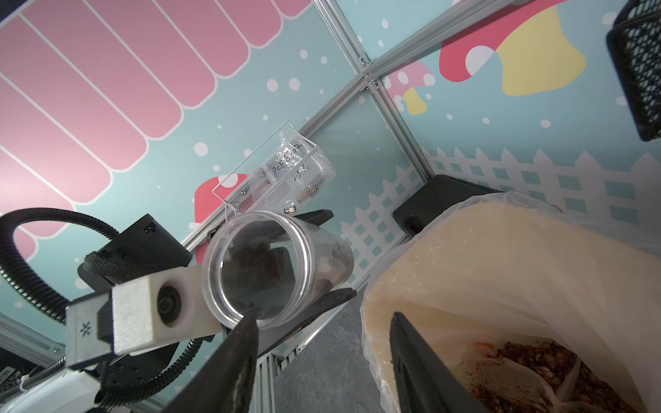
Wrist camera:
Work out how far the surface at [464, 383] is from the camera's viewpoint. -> Around 356 mm.
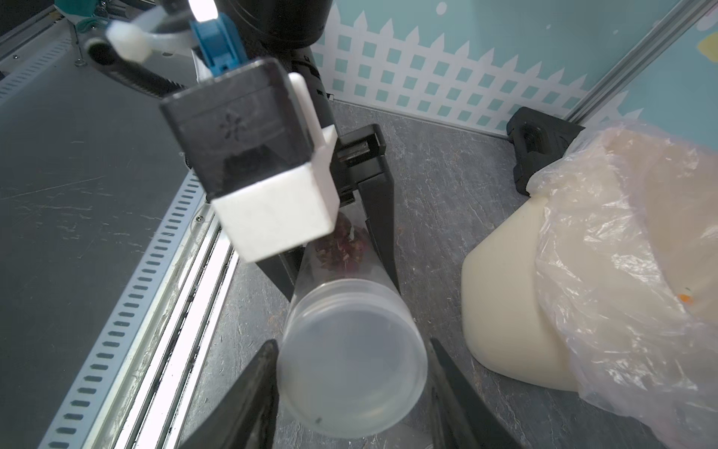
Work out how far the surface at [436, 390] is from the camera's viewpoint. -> Around 80 mm.
